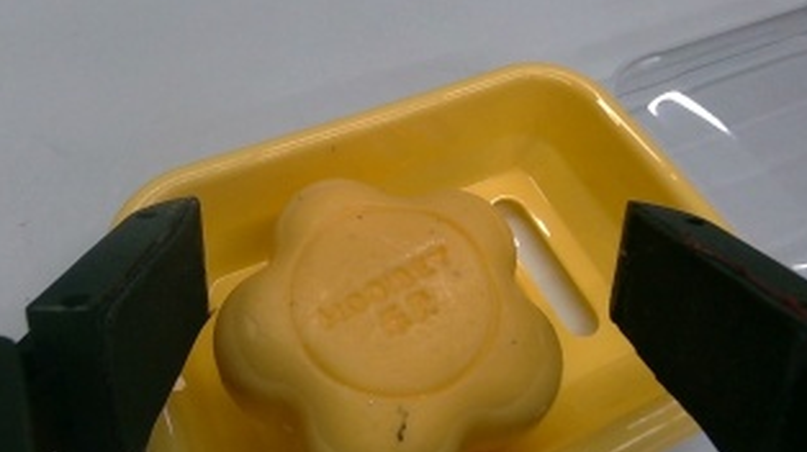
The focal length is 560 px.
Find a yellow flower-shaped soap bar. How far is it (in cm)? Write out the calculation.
Pixel: (386, 342)
Edges: (277, 224), (507, 434)
Size in the image = √((507 − 277)² + (434 − 224)²) = 311 px
True size ≈ 5.8 cm
Distance from the camera = focal length × true size / size in the image = 560 × 5.8 / 311 = 10.4 cm
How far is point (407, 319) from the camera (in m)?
0.099
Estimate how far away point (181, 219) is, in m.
0.087
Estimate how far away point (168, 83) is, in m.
0.188
